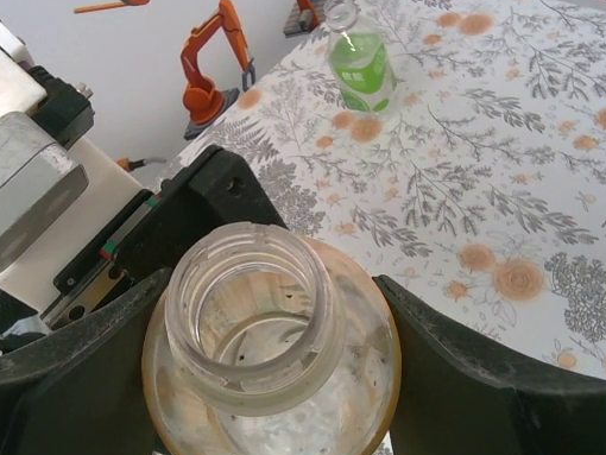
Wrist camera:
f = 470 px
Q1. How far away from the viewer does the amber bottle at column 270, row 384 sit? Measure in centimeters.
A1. 10 cm

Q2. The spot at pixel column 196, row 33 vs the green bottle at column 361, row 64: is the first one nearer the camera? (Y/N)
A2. N

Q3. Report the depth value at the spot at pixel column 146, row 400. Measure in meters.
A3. 0.11 m

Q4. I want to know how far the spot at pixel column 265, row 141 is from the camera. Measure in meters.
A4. 0.66 m

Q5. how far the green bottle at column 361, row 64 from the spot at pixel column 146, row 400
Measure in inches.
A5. 19 in

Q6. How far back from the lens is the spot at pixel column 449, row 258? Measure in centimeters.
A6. 47 cm

